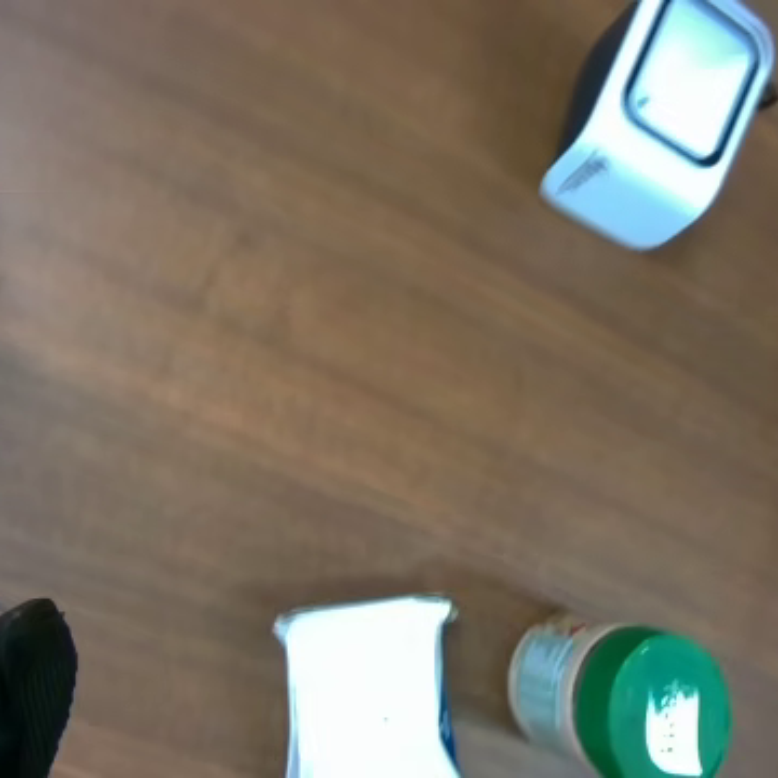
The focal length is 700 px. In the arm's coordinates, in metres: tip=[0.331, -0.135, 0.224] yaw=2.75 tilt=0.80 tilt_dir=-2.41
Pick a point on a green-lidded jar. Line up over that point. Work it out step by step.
Green-lidded jar: pixel (614, 683)
Spot straight below the gripper: (208, 589)
Gap right in the image ≈ 0.150 m
Gap up in the image ≈ -0.034 m
Image right, in the arm's axes = (cos(yaw), sin(yaw)) = (cos(2.75), sin(2.75)) = (-0.924, 0.382)
Image up, in the arm's axes = (-sin(yaw), cos(yaw)) = (-0.382, -0.924)
Move = gap right · image right + gap up · image up = 0.150 · (-0.924, 0.382) + (-0.034) · (-0.382, -0.924) = (-0.126, 0.089) m
New position = tip + move = (0.331, -0.135) + (-0.126, 0.089) = (0.205, -0.046) m
Distance to move = √((-0.126)² + 0.089²) = 0.154 m
Lined up to begin with (within 0.02 m)? 0.154 ≥ 0.02, so no
